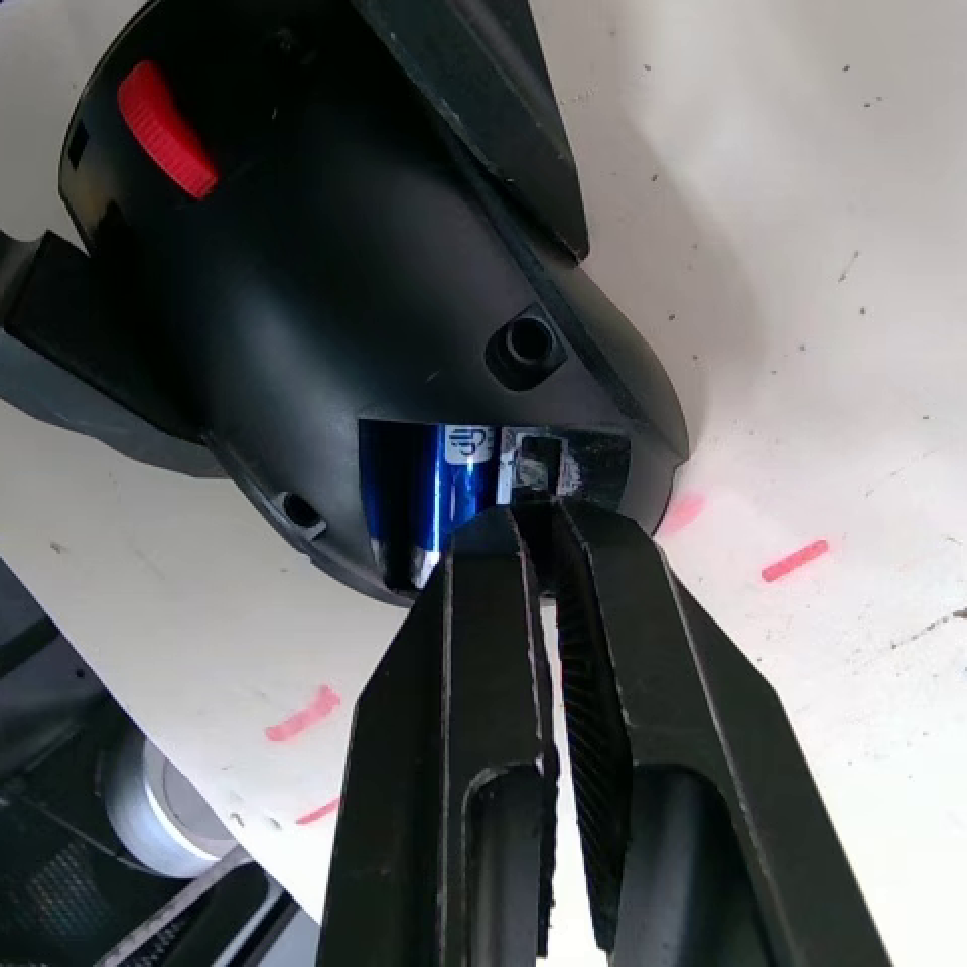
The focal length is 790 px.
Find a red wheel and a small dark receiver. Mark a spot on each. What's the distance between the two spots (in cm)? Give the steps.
Red wheel: pixel (164, 121), depth ≈ 10.3 cm
Small dark receiver: pixel (542, 464), depth ≈ 11.4 cm
Gap in the image plane ≈ 6.8 cm
Depth gap = 11.4 − 10.3 = 1.1 cm
Distance = √(gap in the image plane² + depth gap²) = √(6.8² + 1.1²) = 6.9 cm
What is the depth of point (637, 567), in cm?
8.1
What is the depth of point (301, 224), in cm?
10.1
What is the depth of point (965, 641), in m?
0.129
